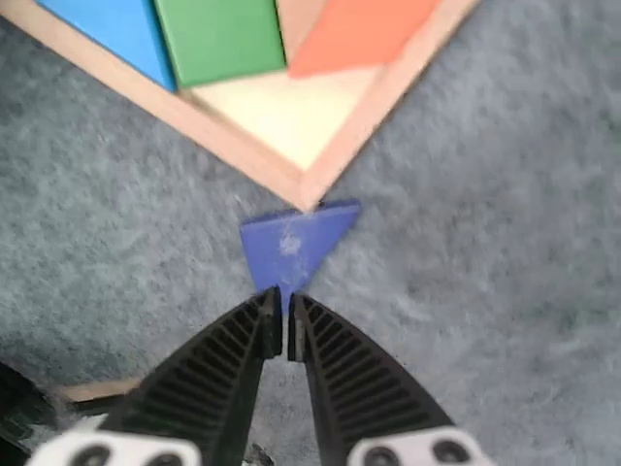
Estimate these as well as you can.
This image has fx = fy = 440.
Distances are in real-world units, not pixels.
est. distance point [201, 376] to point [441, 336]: 13.4 cm
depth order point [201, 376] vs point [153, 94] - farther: point [153, 94]
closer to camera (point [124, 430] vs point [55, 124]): point [124, 430]
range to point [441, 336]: 19.5 cm
